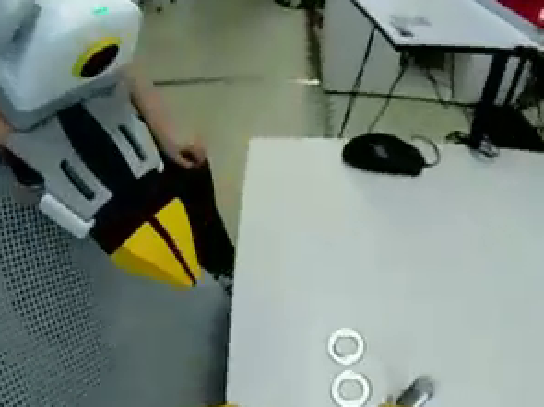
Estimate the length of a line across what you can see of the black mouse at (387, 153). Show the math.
Physical size ≈ 11.2 cm
Opposite edges: (344, 147), (423, 159)
Size in the image = √((423 - 344)² + (159 - 147)²) = 80 px
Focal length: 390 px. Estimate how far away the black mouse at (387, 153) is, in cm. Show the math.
Depth = focal length · physical size / size in the image = 390 · 11.2 / 80 = 54.6 cm
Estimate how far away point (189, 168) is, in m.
0.864
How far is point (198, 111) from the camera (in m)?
2.341
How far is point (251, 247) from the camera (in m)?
0.438
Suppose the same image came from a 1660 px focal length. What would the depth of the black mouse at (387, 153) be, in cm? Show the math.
Depth = focal length · physical size / size in the image = 1660 · 11.2 / 80 = 232.4 cm
